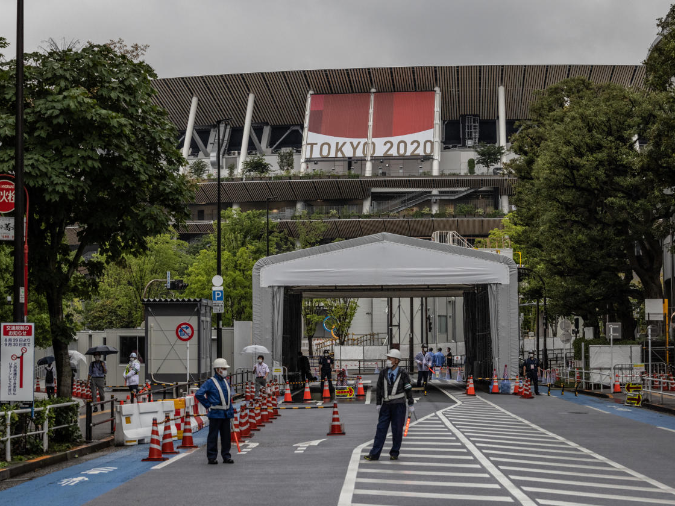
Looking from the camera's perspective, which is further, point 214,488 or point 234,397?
point 234,397

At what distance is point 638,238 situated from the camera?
132ft

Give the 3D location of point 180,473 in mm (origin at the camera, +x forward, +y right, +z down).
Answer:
(13404, -2345, 3299)

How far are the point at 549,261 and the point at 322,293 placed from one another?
1166 cm

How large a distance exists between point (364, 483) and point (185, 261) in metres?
65.2

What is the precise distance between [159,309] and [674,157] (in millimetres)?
19220

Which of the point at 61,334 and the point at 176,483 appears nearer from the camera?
the point at 176,483

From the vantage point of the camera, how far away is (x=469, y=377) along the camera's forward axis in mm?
36595

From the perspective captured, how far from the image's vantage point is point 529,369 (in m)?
36.4

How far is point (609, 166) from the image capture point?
39.9 meters

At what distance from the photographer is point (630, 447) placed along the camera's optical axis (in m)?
17.4

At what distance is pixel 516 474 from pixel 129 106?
36.7 feet

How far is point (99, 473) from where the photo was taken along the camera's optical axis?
14.0m

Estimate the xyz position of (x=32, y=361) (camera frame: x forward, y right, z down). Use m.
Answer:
(15.48, -5.26, 1.88)

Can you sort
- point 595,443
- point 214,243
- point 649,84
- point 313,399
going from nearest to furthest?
point 595,443
point 649,84
point 313,399
point 214,243

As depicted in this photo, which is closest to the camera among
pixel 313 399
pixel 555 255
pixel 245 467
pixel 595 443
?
pixel 245 467

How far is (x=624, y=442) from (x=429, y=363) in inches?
867

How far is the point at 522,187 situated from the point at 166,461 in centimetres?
3937

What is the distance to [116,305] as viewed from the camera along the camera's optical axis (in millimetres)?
71304

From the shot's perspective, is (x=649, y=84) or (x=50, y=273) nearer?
(x=50, y=273)

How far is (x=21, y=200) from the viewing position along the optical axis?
51.6ft

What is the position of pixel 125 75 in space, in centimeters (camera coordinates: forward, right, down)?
(1906, -451, -377)

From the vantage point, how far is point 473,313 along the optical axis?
4442 centimetres
